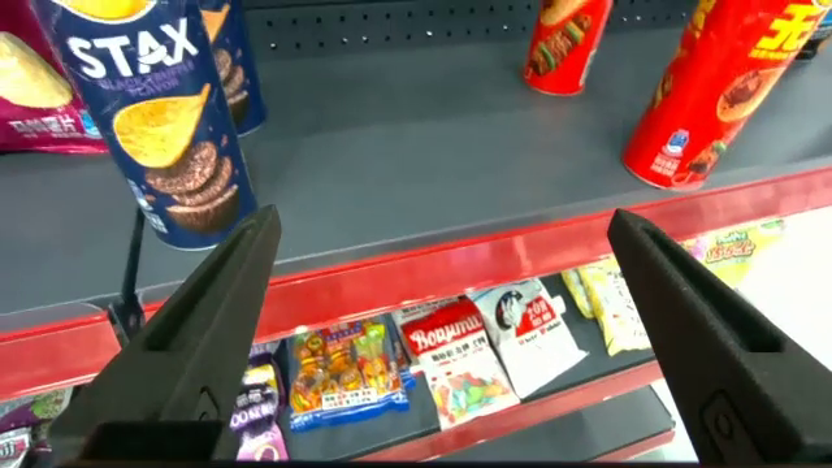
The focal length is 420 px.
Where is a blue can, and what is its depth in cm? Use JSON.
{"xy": [229, 63], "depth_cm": 30.4}
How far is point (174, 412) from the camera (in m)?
0.067
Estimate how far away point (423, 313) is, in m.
0.690
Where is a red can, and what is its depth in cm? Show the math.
Position in the image: (573, 18)
Opposite edges: (534, 32), (594, 51)
Size in the image = √((594 - 534)² + (51 - 32)²) = 63 px
Actual size ≈ 5.9 cm
Depth = focal length · actual size / size in the image = 420 · 5.9 / 63 = 39.3 cm
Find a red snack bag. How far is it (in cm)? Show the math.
Position in the image: (446, 337)
Opposite edges: (438, 310), (480, 415)
Size in the image = √((480 - 438)² + (415 - 310)²) = 113 px
Actual size ≈ 16.5 cm
Depth = focal length · actual size / size in the image = 420 · 16.5 / 113 = 61.3 cm
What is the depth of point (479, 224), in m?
0.287
